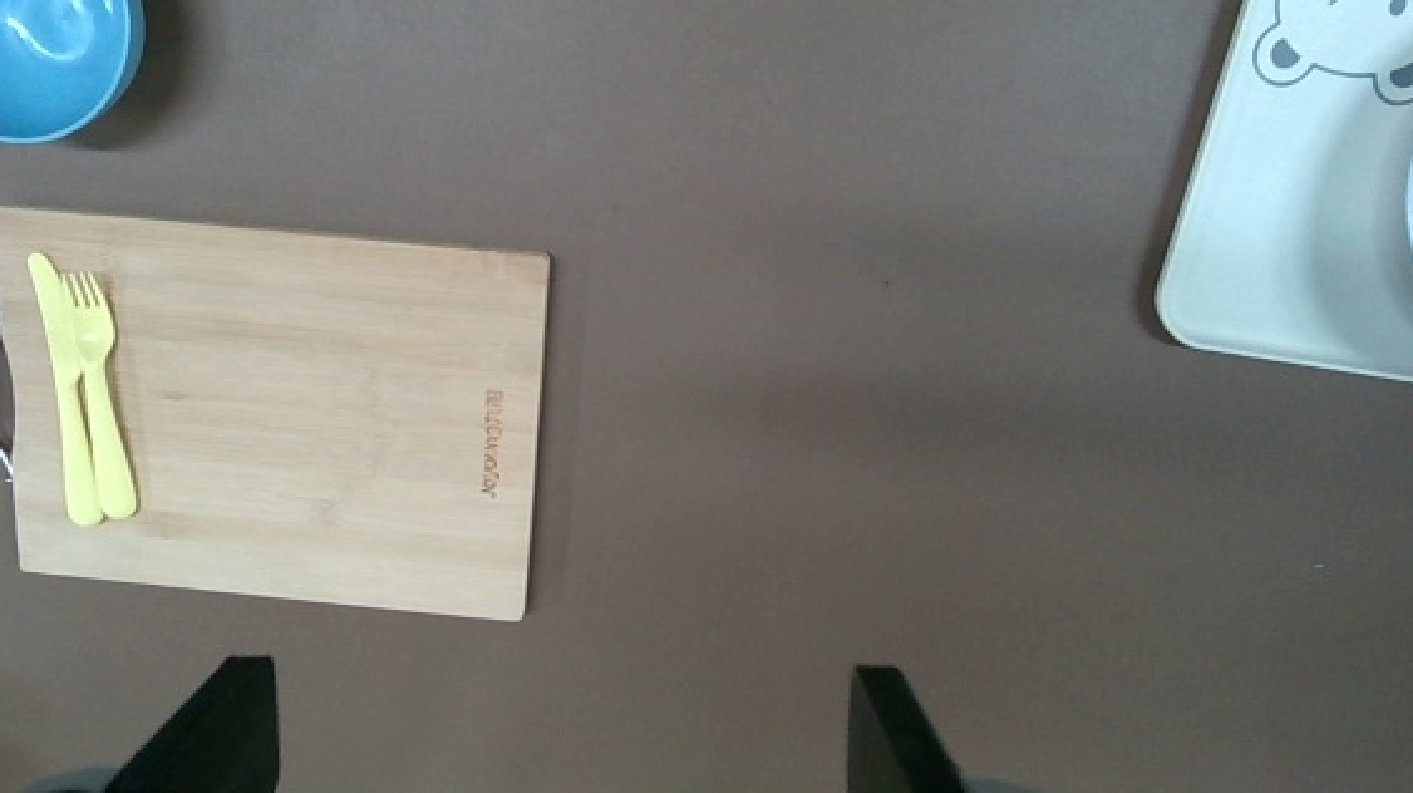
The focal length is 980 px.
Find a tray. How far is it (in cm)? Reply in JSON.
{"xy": [1288, 267], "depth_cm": 57.0}
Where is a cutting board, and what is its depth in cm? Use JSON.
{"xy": [330, 392], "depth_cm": 59.2}
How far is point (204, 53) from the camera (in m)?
0.556
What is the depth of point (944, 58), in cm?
55.0
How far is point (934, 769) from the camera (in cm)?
11.8
